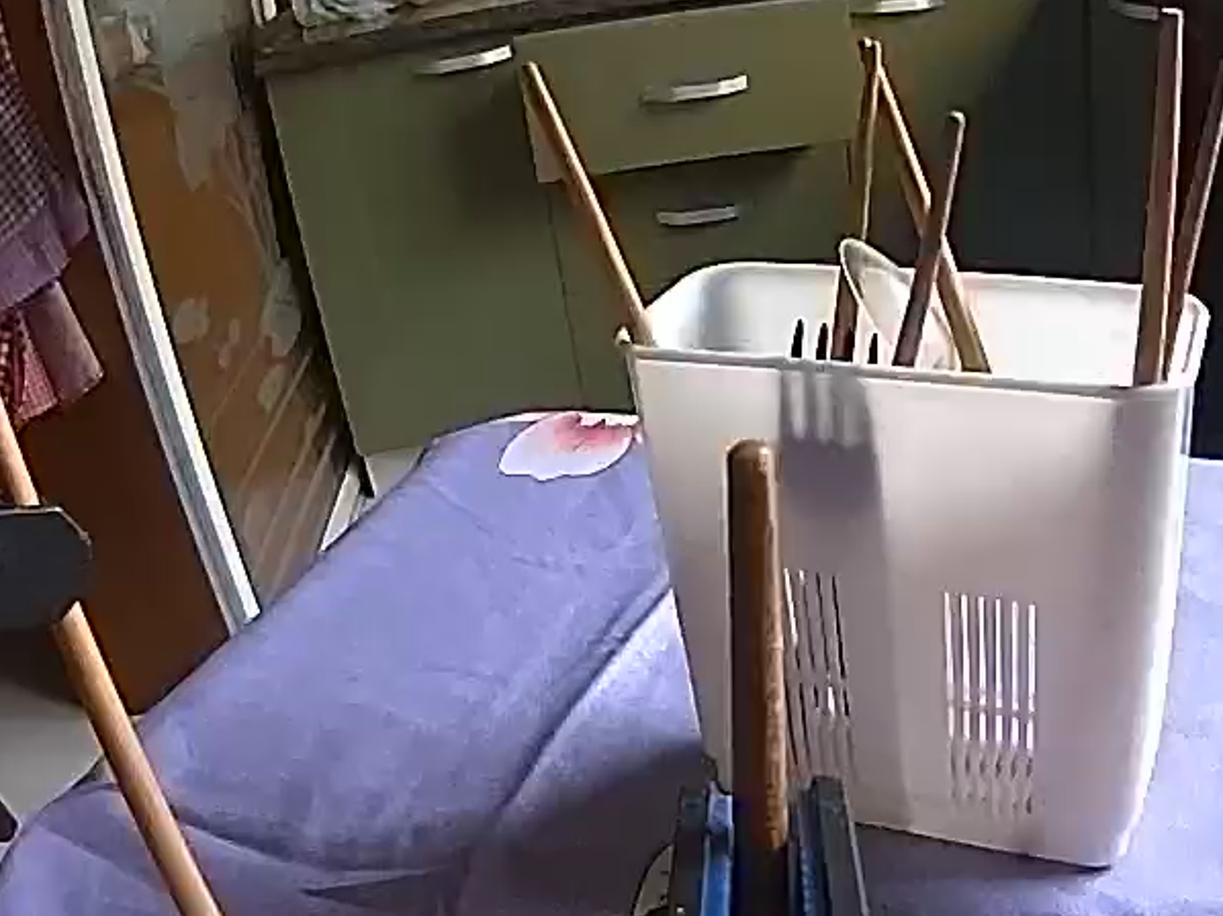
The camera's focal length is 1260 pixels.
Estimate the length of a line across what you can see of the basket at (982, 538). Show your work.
Actual span ≈ 13.7 cm
Opposite edges: (662, 527), (1175, 583)
Span in the image = sqrt((1175 - 662)^2 + (583 - 527)^2) = 516 px
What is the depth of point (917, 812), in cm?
36.9
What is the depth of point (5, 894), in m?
0.38
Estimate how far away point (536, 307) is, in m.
1.98
